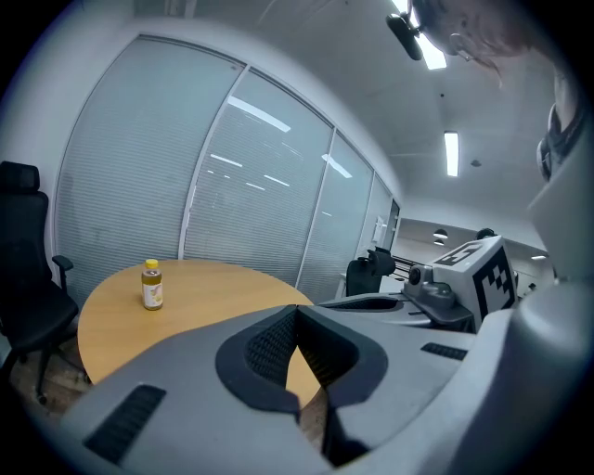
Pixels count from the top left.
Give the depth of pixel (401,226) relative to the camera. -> About 351cm
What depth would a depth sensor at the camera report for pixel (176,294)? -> About 45cm
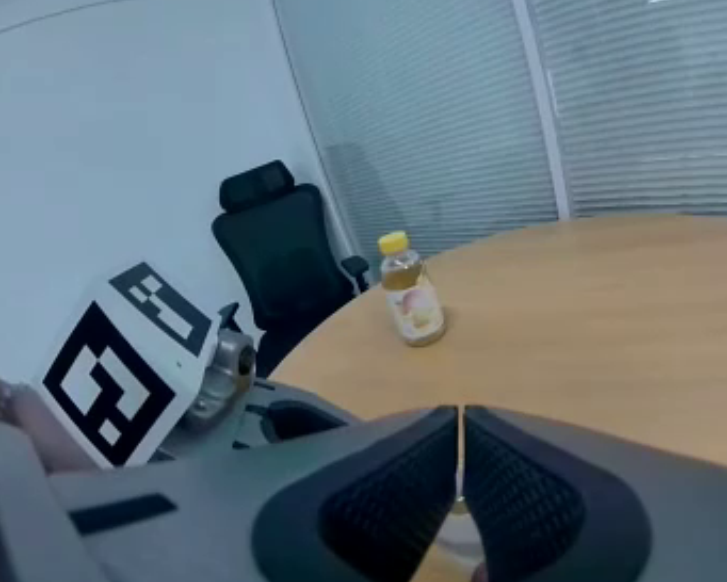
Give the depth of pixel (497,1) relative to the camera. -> About 56cm
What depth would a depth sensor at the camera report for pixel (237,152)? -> About 145cm
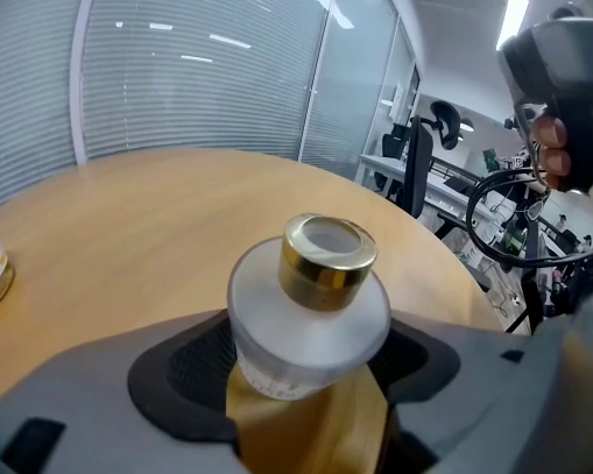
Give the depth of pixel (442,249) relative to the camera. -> About 26cm
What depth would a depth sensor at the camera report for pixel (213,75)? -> About 48cm
